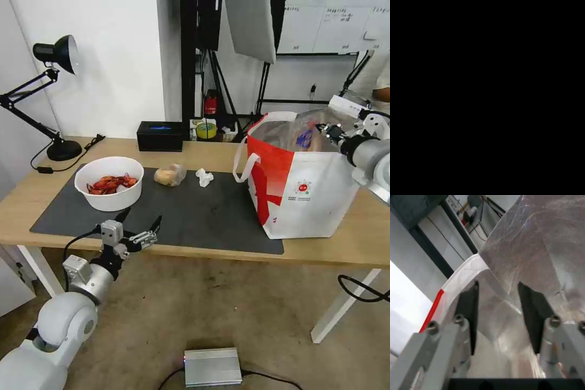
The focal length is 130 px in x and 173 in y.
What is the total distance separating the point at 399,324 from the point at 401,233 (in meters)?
0.437

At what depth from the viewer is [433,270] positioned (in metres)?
0.832

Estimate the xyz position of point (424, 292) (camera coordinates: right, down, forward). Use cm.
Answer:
(-34.8, 0.1, 72.6)

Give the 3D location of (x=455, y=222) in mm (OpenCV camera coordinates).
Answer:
(-278, -463, 1152)

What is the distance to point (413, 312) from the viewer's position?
791 mm

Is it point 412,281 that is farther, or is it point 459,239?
point 459,239

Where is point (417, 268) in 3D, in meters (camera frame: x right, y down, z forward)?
(-0.393, -0.101, 0.732)

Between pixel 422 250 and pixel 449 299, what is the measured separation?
702 mm

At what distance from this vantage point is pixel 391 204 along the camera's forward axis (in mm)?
546

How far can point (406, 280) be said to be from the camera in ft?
2.213

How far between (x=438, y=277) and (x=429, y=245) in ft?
0.600

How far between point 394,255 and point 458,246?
0.537 meters

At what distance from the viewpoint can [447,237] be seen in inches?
39.76

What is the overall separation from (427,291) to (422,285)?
0.035 metres

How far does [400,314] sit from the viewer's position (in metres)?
0.802

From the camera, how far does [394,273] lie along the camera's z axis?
2.144 feet

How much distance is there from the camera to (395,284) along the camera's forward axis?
27.10 inches

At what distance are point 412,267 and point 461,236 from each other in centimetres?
59.4

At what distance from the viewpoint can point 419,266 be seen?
2.466 ft
